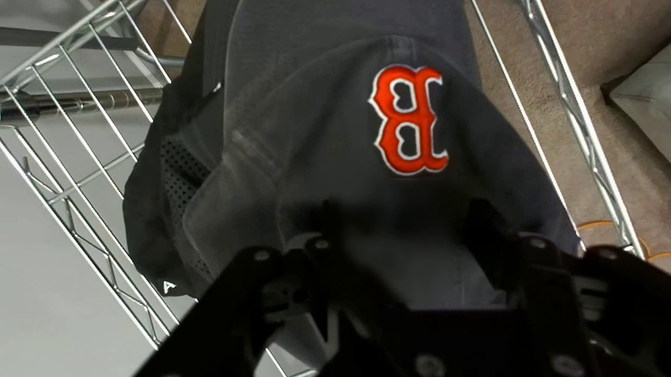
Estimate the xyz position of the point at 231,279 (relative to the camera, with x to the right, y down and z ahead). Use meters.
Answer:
(-0.029, 0.025, 0.105)

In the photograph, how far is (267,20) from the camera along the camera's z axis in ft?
0.630

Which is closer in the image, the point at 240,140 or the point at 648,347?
the point at 648,347

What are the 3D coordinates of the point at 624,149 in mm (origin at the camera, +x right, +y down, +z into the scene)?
(921, -128, 1239)

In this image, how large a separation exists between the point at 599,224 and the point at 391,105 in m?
1.467

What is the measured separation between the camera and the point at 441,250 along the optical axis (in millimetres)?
168

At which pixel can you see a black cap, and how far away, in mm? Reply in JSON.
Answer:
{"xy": [181, 172], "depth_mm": 235}

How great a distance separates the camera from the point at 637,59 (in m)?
1.145

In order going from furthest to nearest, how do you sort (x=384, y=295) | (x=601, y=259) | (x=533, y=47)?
(x=533, y=47) > (x=601, y=259) > (x=384, y=295)

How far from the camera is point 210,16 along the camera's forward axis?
0.756 feet

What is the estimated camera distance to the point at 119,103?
43.4 centimetres

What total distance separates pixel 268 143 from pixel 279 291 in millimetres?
81

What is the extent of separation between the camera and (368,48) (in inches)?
7.02

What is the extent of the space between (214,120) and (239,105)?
1.41 inches

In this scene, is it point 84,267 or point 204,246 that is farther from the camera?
point 84,267

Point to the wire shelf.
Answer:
(587, 131)

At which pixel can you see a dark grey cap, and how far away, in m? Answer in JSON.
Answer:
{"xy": [336, 121], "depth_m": 0.173}

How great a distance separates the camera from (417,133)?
0.569ft

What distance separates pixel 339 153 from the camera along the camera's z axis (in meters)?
0.169

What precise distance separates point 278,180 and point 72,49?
24.7 centimetres
